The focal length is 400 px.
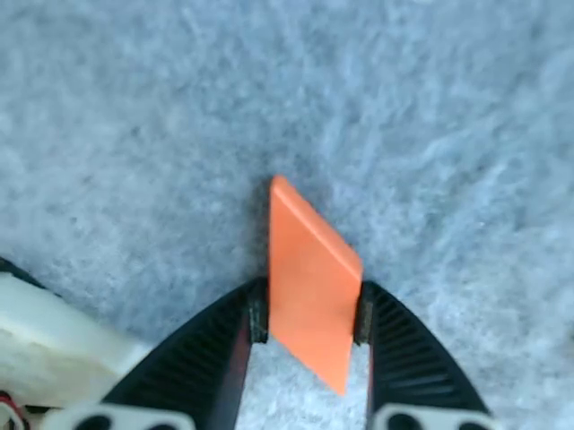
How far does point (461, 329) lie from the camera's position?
119mm

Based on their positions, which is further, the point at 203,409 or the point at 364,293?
the point at 364,293

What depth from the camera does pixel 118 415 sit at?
7.1cm

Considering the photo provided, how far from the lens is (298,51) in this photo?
0.287 ft

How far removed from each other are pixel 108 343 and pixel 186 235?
0.143ft

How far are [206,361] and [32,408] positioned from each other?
0.273 feet

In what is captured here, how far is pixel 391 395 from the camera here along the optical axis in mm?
82

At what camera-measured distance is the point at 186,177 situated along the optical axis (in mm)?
105

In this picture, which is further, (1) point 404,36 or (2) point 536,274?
(2) point 536,274

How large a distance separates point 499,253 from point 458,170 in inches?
1.06

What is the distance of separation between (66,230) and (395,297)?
0.317 ft

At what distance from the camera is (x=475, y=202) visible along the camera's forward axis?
10.0 centimetres

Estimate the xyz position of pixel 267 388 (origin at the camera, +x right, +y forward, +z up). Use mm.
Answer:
(-10, 141, -60)

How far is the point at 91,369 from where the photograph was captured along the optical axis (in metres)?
0.12

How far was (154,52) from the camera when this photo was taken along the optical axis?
3.57 inches

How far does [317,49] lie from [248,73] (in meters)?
0.02

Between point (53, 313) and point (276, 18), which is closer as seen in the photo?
point (276, 18)

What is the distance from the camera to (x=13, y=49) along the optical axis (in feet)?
0.31

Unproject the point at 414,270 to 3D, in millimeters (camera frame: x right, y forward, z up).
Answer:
(32, 111, -15)

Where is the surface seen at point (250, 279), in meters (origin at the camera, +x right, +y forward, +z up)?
(-0.014, 0.118, -0.019)
